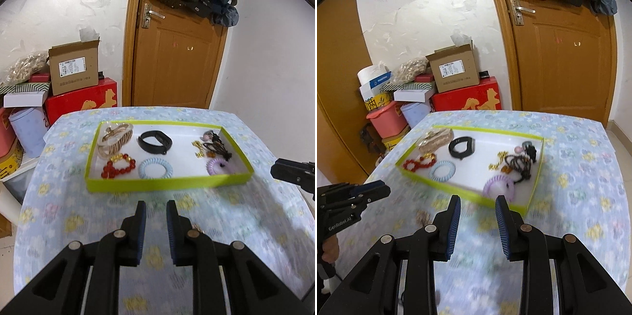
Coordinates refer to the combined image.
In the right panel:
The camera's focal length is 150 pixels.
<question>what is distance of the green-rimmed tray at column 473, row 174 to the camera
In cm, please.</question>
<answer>That's 27.1cm.</answer>
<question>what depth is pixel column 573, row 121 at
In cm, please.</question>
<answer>Depth: 32.9cm.</answer>
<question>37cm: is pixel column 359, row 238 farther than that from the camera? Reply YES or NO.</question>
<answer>NO</answer>
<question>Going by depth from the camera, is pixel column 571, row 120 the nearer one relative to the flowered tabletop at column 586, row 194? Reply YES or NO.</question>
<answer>NO</answer>
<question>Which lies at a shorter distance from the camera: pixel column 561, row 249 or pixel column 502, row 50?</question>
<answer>I'd say pixel column 561, row 249.</answer>
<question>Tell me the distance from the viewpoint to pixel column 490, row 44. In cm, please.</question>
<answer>That's 71.6cm.</answer>
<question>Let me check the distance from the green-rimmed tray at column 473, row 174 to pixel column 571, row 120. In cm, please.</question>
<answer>That's roughly 30.3cm.</answer>
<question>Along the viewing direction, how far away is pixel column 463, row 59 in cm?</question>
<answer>Somewhere near 67.3cm.</answer>
